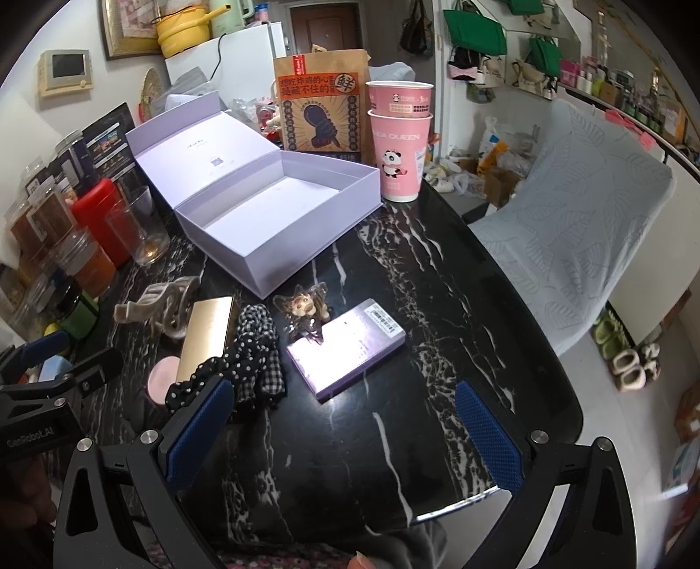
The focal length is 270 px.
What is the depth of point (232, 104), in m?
0.484
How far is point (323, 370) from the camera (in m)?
0.205
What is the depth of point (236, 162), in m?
0.393
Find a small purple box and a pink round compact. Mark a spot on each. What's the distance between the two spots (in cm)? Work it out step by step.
Small purple box: pixel (363, 335), depth: about 22.2 cm
Pink round compact: pixel (164, 374), depth: about 20.2 cm
Offset in the image plane: about 18.7 cm
Depth offset = 22.2 - 20.2 = 2.0 cm
Total distance = sqrt(offset in the image plane^2 + depth offset^2) = sqrt(18.7^2 + 2.0^2) = 18.8 cm
